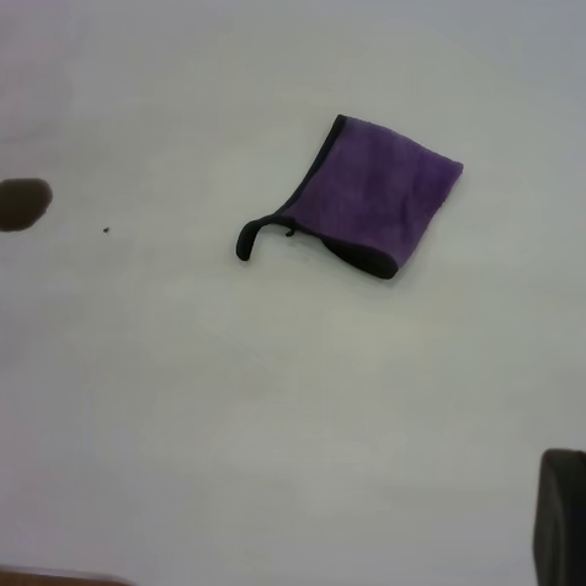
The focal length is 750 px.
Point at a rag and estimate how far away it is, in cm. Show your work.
Location: (372, 200)
Edges: (301, 181), (414, 250)
Size in pixels = sqrt((414 - 301)^2 + (250 - 181)^2) = 132 px
Physical size ≈ 10.5 cm
Distance from the camera = focal length * physical size / size in pixels = 750 * 10.5 / 132 = 59.7 cm
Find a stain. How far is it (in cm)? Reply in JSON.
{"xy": [15, 204], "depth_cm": 56.8}
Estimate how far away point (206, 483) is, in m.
0.47
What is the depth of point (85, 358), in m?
0.51
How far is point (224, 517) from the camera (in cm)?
45.9
